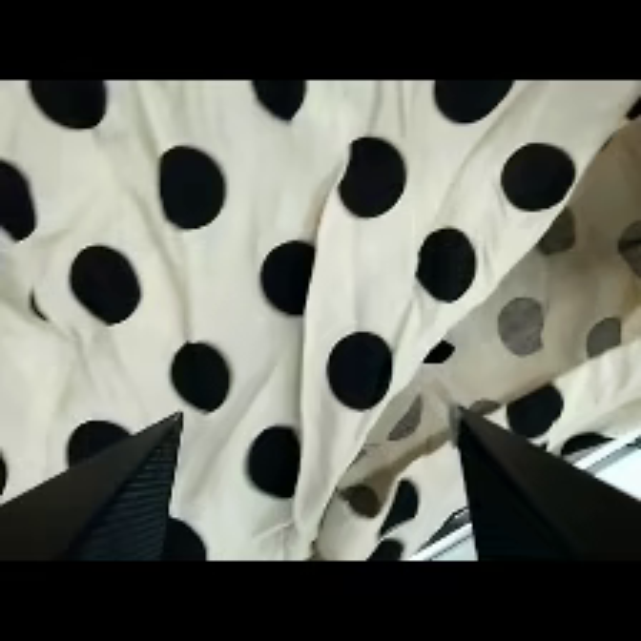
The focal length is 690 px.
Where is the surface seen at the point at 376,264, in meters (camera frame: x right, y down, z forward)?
(0.031, -0.026, 0.271)

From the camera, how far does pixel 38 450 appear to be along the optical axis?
0.841ft

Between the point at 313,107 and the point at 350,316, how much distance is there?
3.15 inches

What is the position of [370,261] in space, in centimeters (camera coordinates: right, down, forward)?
(2.8, -2.7, 27.1)

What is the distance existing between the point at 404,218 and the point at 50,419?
15.6cm

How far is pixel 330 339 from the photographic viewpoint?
271mm

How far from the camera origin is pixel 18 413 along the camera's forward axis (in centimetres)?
25.1

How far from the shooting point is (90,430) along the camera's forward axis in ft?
0.851

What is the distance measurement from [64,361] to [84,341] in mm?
10

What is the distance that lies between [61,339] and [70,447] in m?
0.042

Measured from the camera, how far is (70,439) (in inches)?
10.17

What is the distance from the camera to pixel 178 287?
0.840 ft

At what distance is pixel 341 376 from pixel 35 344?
0.116m

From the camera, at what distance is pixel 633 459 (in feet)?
1.196

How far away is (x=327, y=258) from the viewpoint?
0.875 feet

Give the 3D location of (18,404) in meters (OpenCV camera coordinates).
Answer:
(-0.102, 0.027, 0.250)

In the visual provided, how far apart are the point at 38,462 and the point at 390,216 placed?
0.164m

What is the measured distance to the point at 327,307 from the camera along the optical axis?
0.269 metres
